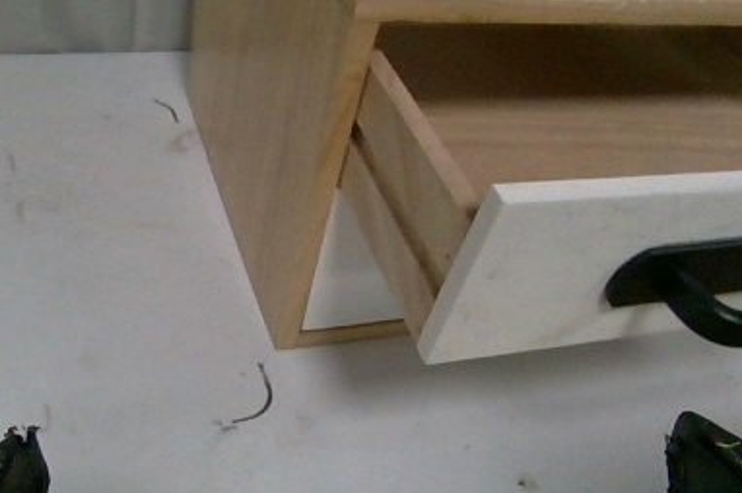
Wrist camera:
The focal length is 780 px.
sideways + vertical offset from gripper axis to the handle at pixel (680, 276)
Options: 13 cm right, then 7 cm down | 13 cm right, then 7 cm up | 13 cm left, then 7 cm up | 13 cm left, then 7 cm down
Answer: 13 cm right, then 7 cm down
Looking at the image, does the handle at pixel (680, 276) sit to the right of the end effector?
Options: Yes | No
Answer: Yes
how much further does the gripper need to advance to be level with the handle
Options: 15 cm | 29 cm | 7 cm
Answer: 15 cm
